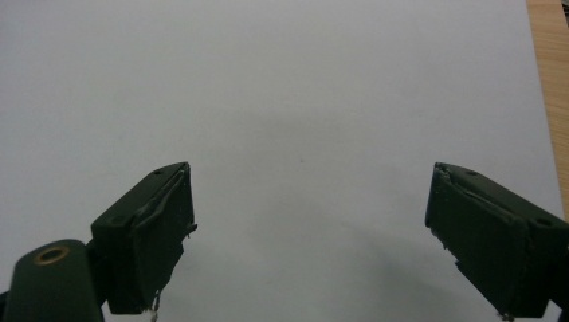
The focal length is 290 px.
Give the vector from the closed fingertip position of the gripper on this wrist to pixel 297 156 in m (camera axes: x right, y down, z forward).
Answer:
(-0.002, -0.011, 0.040)

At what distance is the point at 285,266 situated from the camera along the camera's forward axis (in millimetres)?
121

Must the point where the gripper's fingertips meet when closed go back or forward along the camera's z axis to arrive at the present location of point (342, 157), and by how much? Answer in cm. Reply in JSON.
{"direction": "forward", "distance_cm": 3.9}

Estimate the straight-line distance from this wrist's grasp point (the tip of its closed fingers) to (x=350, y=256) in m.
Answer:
0.039

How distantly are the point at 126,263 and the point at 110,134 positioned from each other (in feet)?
0.389

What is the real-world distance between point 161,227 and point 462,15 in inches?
10.26

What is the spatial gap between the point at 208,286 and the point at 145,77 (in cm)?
14.1

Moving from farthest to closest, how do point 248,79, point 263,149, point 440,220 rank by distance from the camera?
point 248,79, point 263,149, point 440,220

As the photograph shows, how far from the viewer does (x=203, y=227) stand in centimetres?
13.0

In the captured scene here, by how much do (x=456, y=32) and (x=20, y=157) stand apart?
28.9cm

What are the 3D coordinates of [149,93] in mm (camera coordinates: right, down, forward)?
(-83, -43, 180)

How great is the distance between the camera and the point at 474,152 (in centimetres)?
15.2

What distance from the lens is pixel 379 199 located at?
0.138 m

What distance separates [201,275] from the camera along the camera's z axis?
0.119 m

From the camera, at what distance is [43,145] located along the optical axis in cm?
15.9

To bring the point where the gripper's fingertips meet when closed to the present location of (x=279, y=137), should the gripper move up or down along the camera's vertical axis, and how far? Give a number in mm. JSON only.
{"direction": "up", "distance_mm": 21}

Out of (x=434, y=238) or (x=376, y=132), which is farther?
(x=376, y=132)

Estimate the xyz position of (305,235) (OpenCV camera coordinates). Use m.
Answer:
(0.010, 0.032, 0.128)

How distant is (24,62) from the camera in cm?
20.3

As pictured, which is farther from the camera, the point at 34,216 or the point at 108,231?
the point at 34,216

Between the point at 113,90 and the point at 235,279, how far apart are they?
14.3 centimetres

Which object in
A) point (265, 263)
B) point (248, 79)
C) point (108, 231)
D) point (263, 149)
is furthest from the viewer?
point (248, 79)

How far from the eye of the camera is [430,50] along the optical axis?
20.0 cm

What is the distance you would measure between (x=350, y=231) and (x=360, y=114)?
7.2 cm

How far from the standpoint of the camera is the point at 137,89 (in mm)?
182

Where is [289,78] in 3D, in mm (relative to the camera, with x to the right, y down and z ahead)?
(4, -53, 186)

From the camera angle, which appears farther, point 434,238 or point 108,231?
point 434,238
